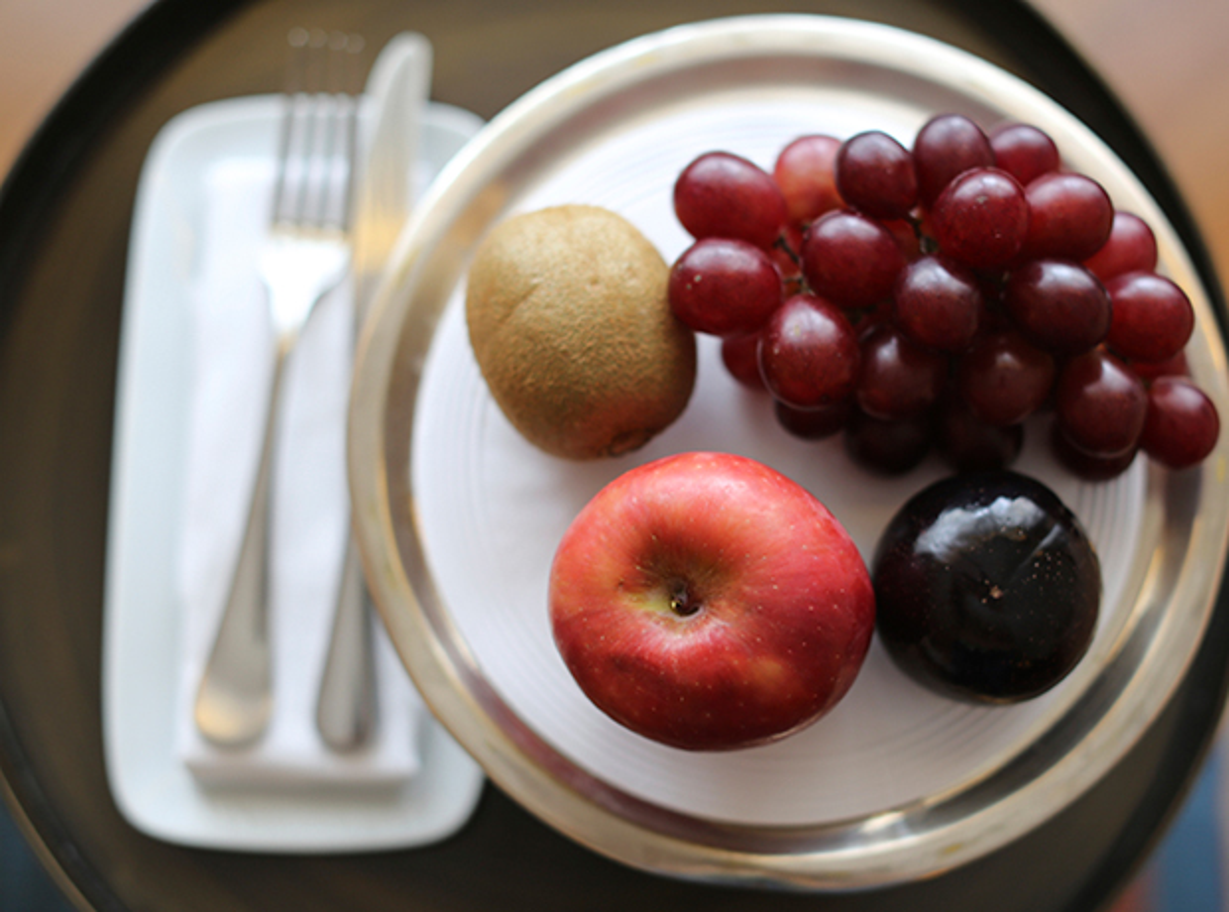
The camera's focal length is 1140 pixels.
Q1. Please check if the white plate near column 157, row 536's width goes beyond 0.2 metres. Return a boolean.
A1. False

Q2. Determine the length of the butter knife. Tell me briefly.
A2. Probably 0.189 metres.

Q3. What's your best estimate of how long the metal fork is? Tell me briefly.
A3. 0.191 metres or so.

